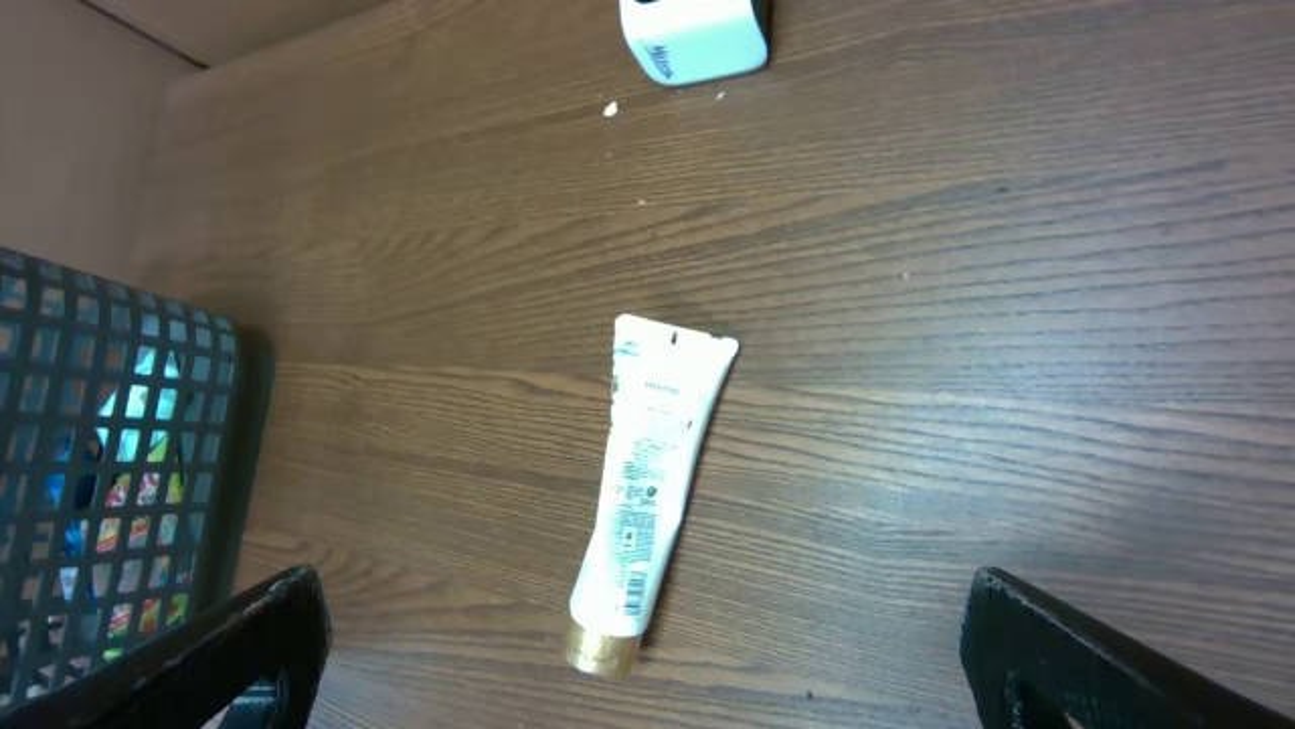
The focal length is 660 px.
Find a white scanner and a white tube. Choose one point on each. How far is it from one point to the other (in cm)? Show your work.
White scanner: at (695, 37), depth ≈ 42.0 cm
White tube: at (652, 476), depth ≈ 39.7 cm
Difference across the image ≈ 27.9 cm
Depth difference = 42.0 − 39.7 = 2.3 cm
Straight-line distance = √(difference across the image² + depth difference²) = √(27.9² + 2.3²) = 28.0 cm
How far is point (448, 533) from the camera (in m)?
0.513
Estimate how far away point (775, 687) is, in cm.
37.4
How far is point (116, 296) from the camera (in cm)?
53.4
